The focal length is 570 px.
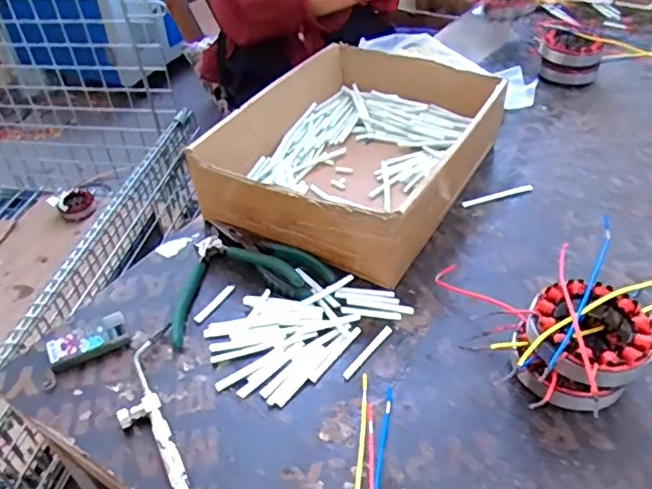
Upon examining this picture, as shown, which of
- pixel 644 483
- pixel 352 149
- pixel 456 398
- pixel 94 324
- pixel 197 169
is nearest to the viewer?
pixel 644 483

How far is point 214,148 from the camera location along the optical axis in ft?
1.955

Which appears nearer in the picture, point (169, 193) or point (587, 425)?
point (587, 425)

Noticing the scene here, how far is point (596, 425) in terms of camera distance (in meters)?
0.425

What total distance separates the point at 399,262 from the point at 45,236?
111.0 cm

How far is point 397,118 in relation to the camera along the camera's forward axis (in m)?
0.740

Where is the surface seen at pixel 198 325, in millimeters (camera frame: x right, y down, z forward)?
(-114, 73, 511)

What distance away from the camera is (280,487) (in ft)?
1.307

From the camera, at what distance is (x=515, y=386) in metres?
0.451

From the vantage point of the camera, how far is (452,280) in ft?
1.789

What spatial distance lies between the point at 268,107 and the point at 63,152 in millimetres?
936

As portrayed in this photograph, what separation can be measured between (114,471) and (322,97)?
20.30 inches

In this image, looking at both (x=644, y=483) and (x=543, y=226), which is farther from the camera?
(x=543, y=226)

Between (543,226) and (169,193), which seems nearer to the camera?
(543,226)

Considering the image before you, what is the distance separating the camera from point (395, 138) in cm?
72.0

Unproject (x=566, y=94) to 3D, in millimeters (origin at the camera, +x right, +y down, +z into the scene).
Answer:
(346, -217, 818)

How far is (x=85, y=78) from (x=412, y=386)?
109.1 centimetres

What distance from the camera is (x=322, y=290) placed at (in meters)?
0.531

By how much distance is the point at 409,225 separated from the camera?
1.660 ft

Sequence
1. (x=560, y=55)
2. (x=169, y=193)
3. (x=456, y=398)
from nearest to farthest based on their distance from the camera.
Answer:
(x=456, y=398), (x=560, y=55), (x=169, y=193)

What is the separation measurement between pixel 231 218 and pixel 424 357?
247 mm

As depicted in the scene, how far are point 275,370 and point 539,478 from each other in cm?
21.3

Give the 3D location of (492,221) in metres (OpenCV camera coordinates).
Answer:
(0.179, -0.024, 0.610)
